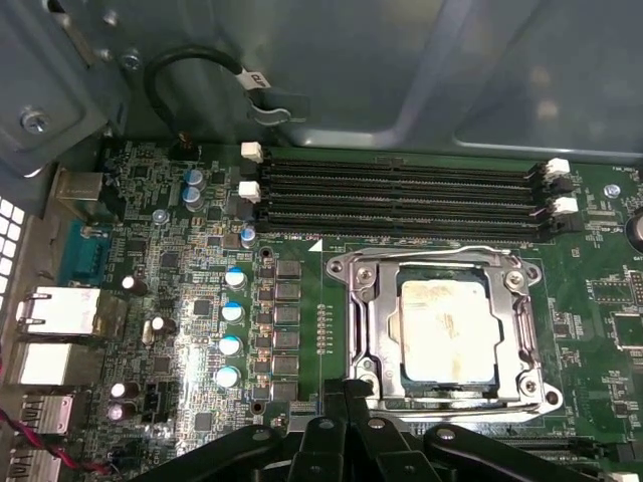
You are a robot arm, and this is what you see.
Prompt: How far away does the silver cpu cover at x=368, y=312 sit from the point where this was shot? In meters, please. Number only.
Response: 0.173

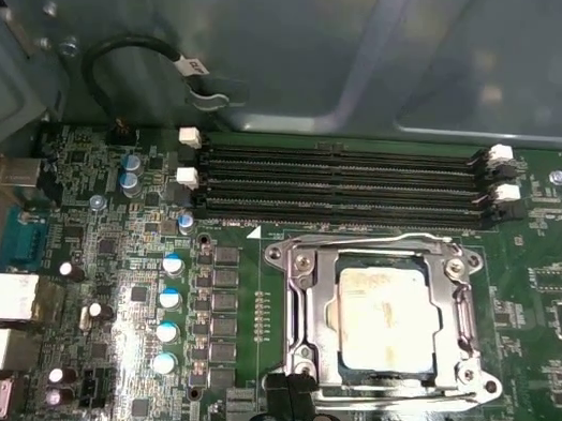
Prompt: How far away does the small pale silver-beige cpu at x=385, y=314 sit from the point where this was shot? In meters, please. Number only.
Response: 0.181

